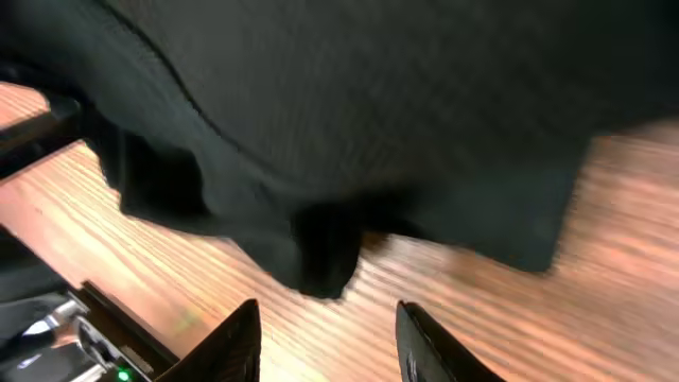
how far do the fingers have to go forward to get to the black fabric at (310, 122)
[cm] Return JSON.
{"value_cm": 2.8}
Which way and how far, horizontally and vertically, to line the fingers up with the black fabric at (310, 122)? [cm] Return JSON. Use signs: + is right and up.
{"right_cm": -0.8, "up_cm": 4.7}
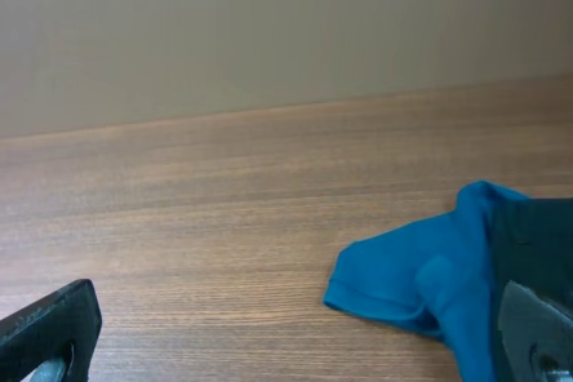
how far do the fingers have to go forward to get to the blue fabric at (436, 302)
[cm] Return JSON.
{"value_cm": 12.5}
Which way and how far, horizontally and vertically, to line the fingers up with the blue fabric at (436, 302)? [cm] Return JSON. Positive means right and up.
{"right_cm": 7.9, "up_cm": -12.4}
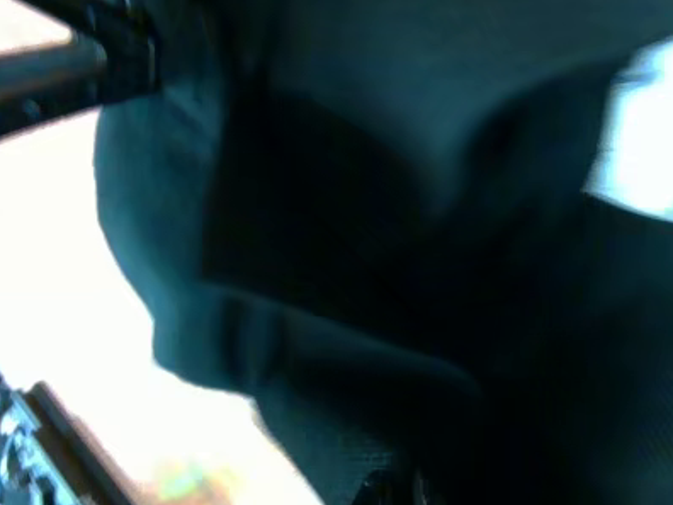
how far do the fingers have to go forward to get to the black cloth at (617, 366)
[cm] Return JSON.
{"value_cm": 4.0}
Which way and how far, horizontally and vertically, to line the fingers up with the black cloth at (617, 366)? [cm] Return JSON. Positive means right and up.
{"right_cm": 4.8, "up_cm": 0.2}
